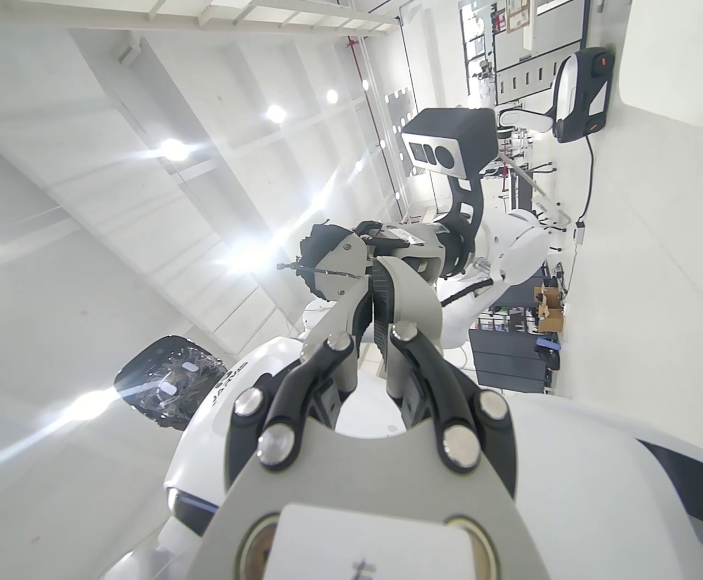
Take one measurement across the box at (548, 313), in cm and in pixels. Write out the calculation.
Physical size ~ 74.1 cm
Endpoints: (546, 287), (551, 331)
Size in the image = sqrt((551 - 546)**2 + (331 - 287)**2) = 44 px
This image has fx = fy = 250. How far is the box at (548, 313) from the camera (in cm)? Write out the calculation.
Distance = focal length * physical size / size in the image = 250 * 74.1 / 44 = 421.0 cm
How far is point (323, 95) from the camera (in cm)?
564.0
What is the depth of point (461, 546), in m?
0.04
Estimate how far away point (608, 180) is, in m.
2.11
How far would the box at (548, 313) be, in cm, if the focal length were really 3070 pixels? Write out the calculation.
Distance = focal length * physical size / size in the image = 3070 * 74.1 / 44 = 5170.2 cm
